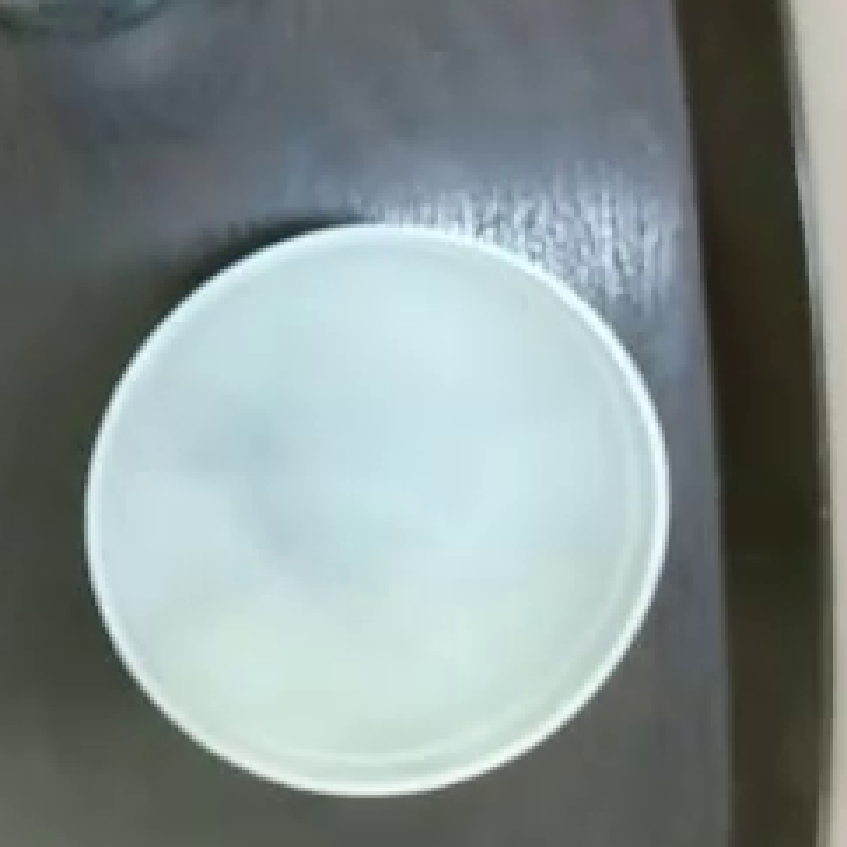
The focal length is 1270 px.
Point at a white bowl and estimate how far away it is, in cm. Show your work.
Location: (372, 509)
Edges: (85, 511), (666, 511)
Size in pixels = 666 - 85 = 581 px
Actual size ~ 11.3 cm
Depth = focal length * actual size / size in pixels = 1270 * 11.3 / 581 = 24.7 cm
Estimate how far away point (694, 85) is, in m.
0.27
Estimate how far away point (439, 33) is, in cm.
27.0
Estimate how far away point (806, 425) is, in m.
0.27
